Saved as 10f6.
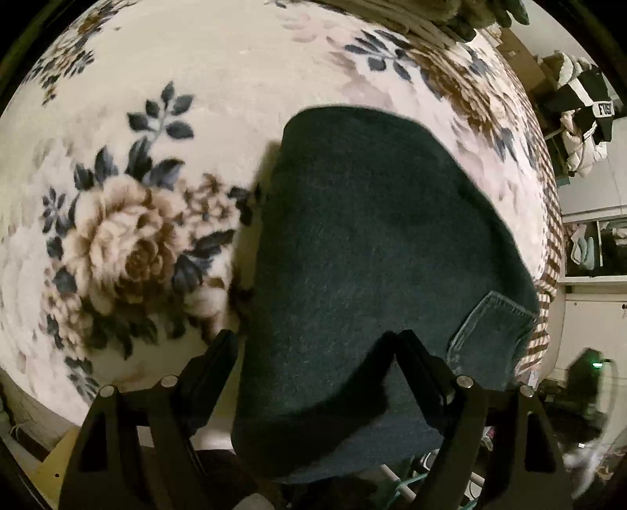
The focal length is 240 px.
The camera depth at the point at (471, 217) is 6.1 inches.
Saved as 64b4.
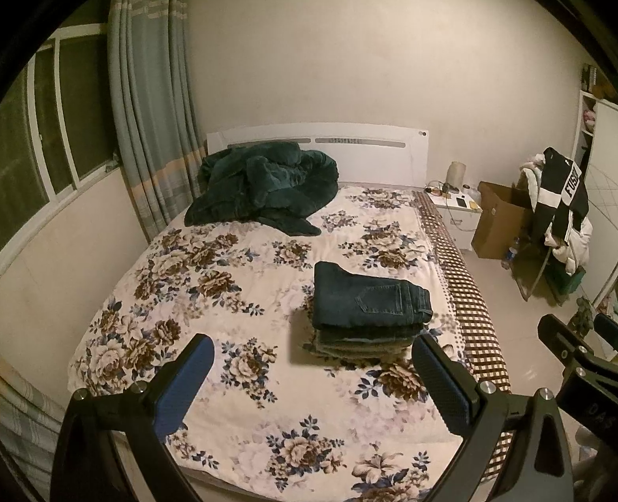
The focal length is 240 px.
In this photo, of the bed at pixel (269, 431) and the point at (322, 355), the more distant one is the point at (322, 355).
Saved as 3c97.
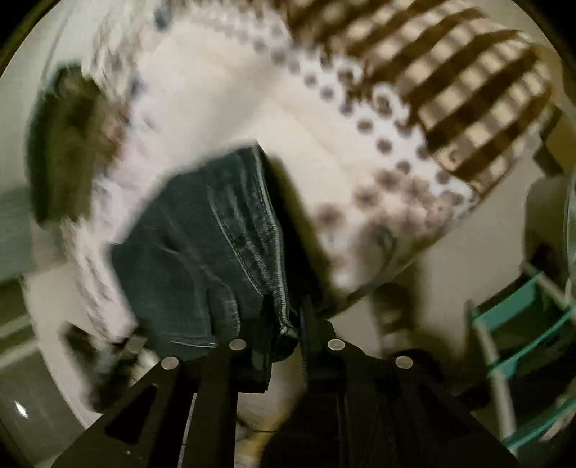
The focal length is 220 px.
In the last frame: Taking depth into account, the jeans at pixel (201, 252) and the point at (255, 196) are 3.1 inches apart.
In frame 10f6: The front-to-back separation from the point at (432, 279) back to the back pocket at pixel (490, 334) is 0.9 inches.
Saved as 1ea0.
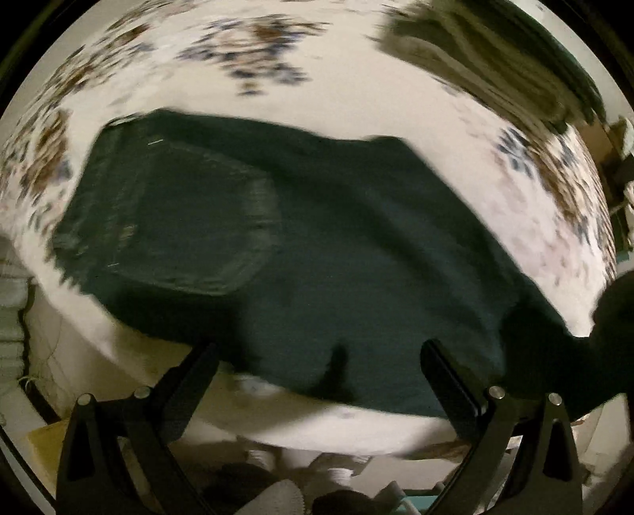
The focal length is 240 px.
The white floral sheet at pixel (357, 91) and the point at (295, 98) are 2.6 inches apart.
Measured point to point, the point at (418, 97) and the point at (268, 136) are 7.3 inches apart.
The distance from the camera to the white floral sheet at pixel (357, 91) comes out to 8.1 inches.
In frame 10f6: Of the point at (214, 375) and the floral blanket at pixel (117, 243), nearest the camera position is the point at (214, 375).
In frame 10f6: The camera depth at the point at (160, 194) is 4.7 inches.
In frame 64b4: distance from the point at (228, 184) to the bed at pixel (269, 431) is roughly 48.9 inches
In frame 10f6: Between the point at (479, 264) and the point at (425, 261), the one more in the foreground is the point at (425, 261).
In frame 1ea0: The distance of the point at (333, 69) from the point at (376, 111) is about 3.2 inches.
